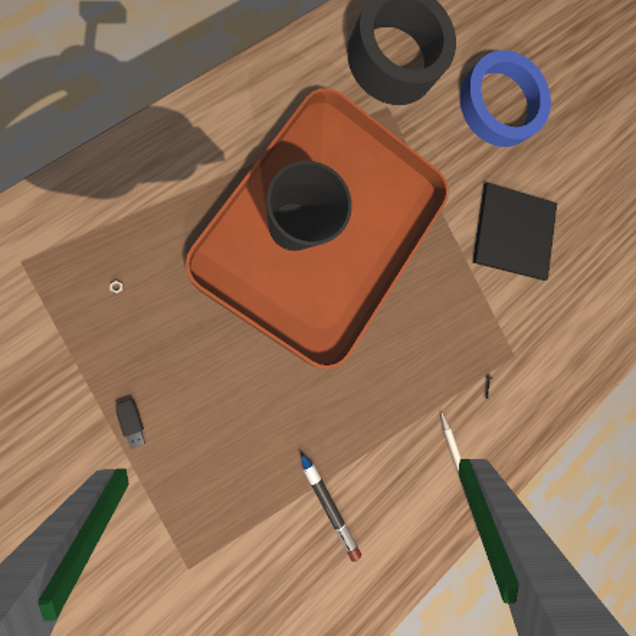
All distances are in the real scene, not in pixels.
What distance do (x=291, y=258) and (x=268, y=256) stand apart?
0.023 m

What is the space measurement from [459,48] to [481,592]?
1.524m

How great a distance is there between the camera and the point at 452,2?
0.531m

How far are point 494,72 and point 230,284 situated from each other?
39.1 centimetres

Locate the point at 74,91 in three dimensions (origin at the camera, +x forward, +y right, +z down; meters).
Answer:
(1.305, -0.653, -0.610)

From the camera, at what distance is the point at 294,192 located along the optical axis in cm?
44.8

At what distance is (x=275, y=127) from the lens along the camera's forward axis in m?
0.484

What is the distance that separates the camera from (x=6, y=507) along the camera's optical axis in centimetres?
42.8

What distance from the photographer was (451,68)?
527 millimetres

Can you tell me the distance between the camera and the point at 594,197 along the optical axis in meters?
0.561

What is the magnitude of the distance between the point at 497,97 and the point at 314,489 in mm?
474

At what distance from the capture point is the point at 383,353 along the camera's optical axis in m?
0.497

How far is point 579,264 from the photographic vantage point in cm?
55.2

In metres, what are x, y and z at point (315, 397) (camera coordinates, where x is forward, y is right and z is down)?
(0.482, -0.002, 0.077)
